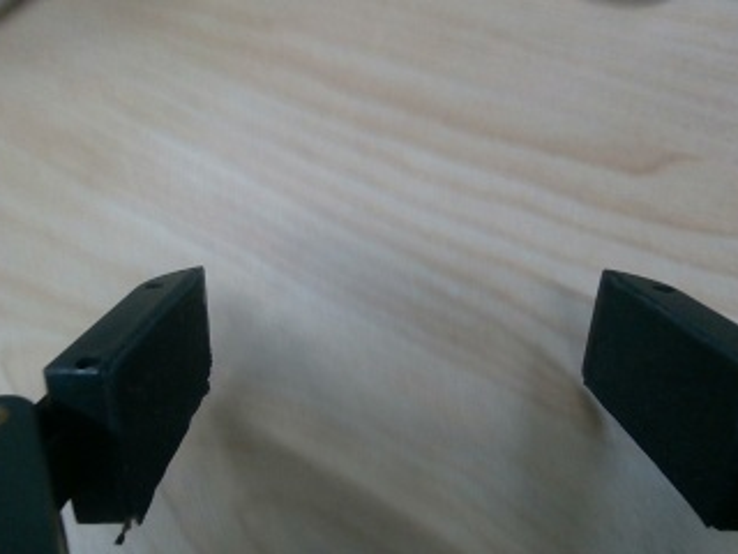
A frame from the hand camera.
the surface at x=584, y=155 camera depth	13.9 centimeters.
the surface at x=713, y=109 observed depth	14.7 centimeters.
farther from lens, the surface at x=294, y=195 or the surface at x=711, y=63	The surface at x=711, y=63.
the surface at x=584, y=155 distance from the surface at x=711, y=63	5.9 centimeters.
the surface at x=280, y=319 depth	11.5 centimeters.
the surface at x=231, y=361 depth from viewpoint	11.0 centimeters.
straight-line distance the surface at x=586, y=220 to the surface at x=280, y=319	8.0 centimeters.
